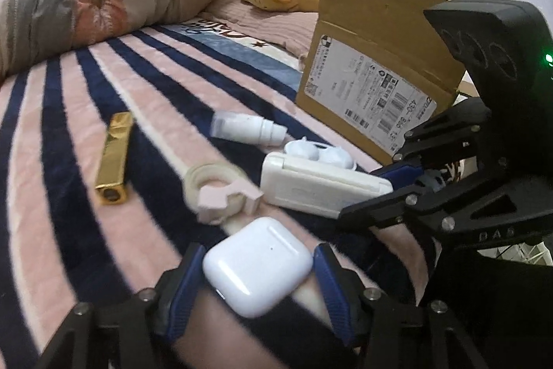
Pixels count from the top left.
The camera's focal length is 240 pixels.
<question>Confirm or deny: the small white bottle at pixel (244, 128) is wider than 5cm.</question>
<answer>No.</answer>
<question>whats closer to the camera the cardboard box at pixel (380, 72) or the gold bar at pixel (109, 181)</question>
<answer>gold bar</answer>
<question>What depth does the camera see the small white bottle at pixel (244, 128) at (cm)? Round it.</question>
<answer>19</answer>
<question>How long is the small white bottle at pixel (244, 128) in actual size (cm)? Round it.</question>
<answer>6</answer>
